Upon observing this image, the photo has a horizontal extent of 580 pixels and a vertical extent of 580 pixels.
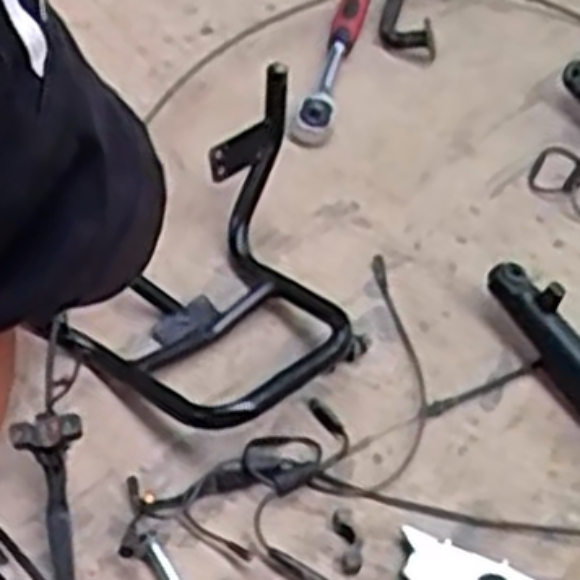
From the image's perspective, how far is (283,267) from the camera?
37.92 inches

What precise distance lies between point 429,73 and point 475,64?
6.5 cm

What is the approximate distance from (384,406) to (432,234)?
0.188 meters

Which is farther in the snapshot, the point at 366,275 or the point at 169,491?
the point at 366,275

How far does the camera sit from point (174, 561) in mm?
790

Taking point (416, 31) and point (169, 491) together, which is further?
point (416, 31)

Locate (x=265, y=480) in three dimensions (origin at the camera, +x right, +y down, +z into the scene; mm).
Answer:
(-18, 144, 829)

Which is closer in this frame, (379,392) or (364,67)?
(379,392)

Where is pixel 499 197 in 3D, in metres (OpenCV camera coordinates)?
(0.192, -0.084, 1.047)

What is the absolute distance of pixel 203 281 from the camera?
957 mm

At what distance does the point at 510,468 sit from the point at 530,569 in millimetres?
87

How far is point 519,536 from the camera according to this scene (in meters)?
0.838

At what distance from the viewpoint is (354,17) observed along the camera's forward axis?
44.60 inches

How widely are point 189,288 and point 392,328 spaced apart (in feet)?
0.579

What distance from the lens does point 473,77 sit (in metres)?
1.133

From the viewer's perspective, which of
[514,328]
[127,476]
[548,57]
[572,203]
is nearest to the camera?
[127,476]

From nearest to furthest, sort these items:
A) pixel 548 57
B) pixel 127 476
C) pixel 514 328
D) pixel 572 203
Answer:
pixel 127 476, pixel 514 328, pixel 572 203, pixel 548 57

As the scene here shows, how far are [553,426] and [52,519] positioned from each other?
407 mm

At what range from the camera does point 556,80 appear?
1120 millimetres

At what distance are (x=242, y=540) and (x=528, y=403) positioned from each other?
0.269m

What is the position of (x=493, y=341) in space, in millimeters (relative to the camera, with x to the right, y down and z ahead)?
(171, 45, 947)

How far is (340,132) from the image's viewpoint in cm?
107.6

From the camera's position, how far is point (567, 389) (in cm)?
90.9
